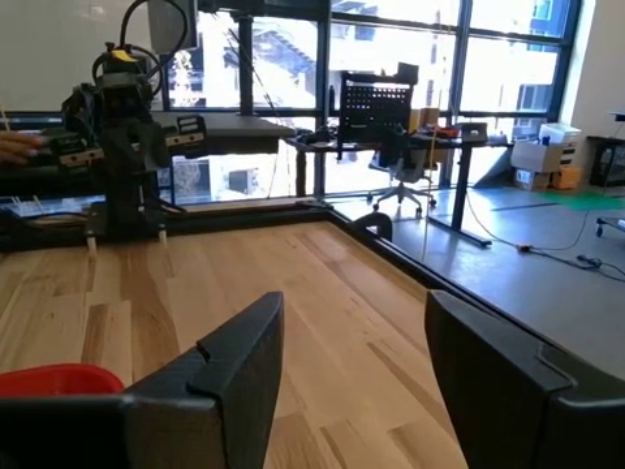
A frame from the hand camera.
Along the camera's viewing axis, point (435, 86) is 4190 mm out.
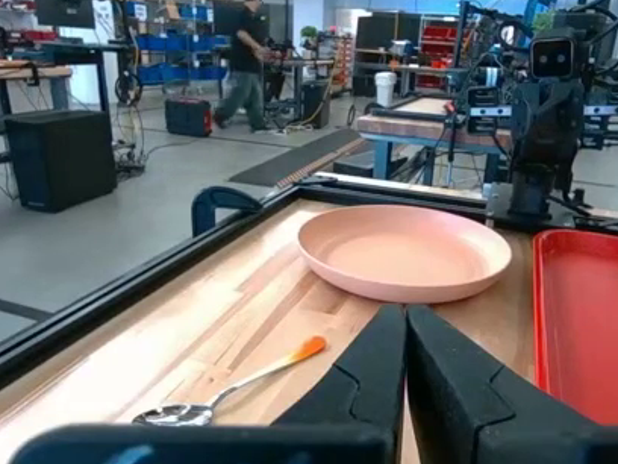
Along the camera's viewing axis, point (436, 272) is 575 mm out.
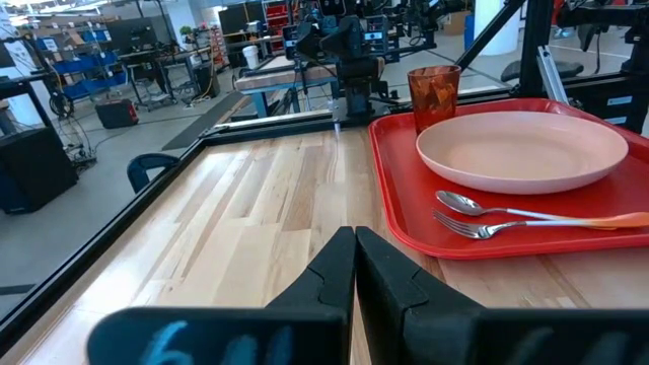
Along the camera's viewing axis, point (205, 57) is 4752 mm out.
